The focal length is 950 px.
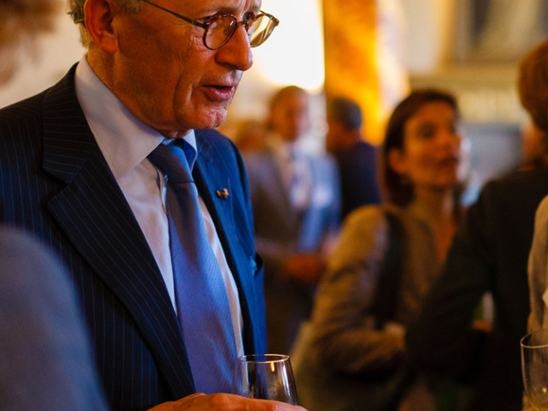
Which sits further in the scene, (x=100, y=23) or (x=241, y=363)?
(x=100, y=23)

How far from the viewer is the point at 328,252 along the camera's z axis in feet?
19.5

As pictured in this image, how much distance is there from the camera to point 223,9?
1961 mm

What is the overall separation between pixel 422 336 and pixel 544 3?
30.4 ft

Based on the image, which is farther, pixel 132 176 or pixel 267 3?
pixel 267 3

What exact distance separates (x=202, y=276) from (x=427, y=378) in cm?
161

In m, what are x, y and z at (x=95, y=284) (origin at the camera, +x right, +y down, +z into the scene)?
(-0.32, 0.14, 1.75)

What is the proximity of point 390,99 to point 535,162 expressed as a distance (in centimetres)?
517

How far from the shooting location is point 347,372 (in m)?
3.39

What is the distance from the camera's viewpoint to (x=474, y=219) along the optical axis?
2.80m

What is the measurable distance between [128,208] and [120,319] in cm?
21

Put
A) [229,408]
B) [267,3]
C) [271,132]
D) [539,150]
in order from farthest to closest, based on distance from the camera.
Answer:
[267,3] > [271,132] > [539,150] > [229,408]

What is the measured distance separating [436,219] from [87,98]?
1991 millimetres

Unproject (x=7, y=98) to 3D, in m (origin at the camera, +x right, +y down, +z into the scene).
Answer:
(-2.85, -1.16, 10.57)

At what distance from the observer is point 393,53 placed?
846cm

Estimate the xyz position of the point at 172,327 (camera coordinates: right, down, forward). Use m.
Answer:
(-0.18, 0.22, 1.77)

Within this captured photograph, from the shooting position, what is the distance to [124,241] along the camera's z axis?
1.79m

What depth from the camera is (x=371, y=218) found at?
3.50 meters

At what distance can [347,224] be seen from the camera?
3.58 m

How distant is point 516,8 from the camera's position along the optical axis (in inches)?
444

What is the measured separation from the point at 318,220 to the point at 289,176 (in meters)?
0.34

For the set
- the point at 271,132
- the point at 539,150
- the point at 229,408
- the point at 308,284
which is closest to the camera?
the point at 229,408
